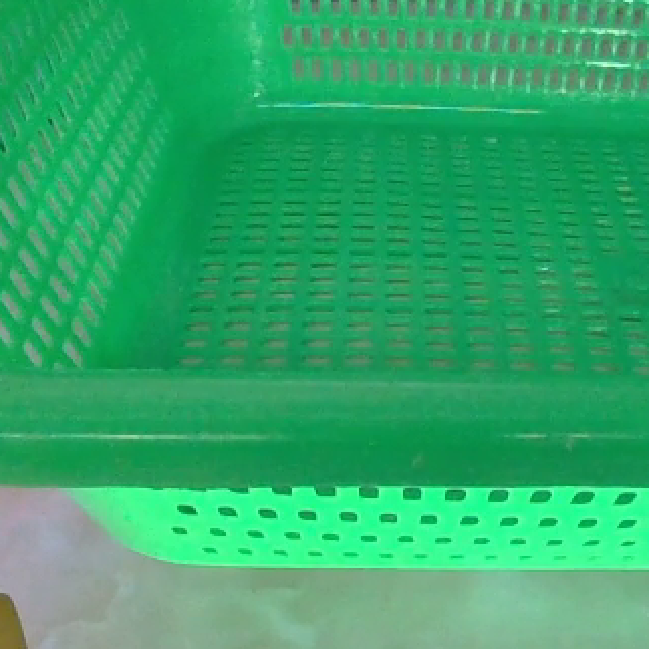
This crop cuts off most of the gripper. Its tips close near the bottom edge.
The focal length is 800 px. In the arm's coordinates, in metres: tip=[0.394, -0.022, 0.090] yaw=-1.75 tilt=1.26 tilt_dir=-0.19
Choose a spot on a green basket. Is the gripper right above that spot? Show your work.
Green basket: at (375, 418)
Where the gripper would land: below the picture
Gap right in the picture ~ -0.007 m
Gap up in the picture ~ 0.019 m
Picture right, in the arm's axes = (cos(yaw), sin(yaw)) = (cos(-1.75), sin(-1.75)) = (-0.178, -0.984)
Picture up, in the arm's axes = (-sin(yaw), cos(yaw)) = (0.984, -0.178)
Move = gap right * picture right + gap up * picture up = -0.007 * (-0.178, -0.984) + 0.019 * (0.984, -0.178) = (0.020, 0.004) m
Target = tip + move = (0.394, -0.022) + (0.020, 0.004) = (0.414, -0.018) m
Length of the move = sqrt(0.020**2 + 0.004**2) = 0.02040 m
Lined up (within 0.02 m)? 0.02040 >= 0.02, so no
